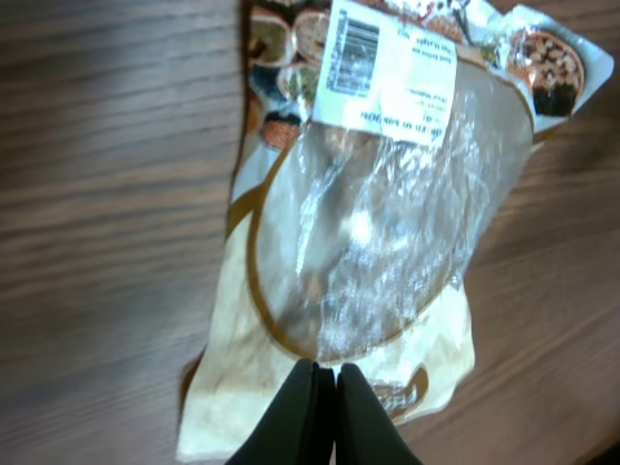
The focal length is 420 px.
camera range to the spot at pixel [184, 193] ... 162 millimeters
farther one between the spot at pixel [412, 295] and the spot at pixel [128, 165] ... The spot at pixel [412, 295]
more remote of the spot at pixel [14, 22] and the spot at pixel [146, 342] ... The spot at pixel [146, 342]
spatial distance the spot at pixel [184, 193] to the spot at pixel [146, 342] ... 65 millimeters
